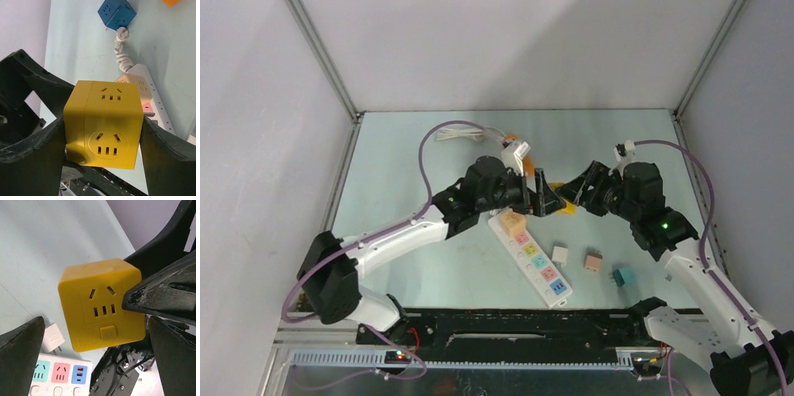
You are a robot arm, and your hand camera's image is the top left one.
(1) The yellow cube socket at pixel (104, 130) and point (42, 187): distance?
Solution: Roughly 56 millimetres
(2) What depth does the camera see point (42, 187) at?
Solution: Roughly 91 millimetres
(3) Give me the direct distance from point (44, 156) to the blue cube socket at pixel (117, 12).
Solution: Roughly 380 millimetres
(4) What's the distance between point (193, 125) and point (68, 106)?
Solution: Roughly 272 millimetres
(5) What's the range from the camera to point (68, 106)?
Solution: Roughly 130 millimetres
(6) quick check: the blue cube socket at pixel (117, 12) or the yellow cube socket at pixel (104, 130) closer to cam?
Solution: The yellow cube socket
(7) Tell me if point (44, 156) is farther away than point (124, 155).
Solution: Nope
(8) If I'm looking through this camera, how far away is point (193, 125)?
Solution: Roughly 313 millimetres
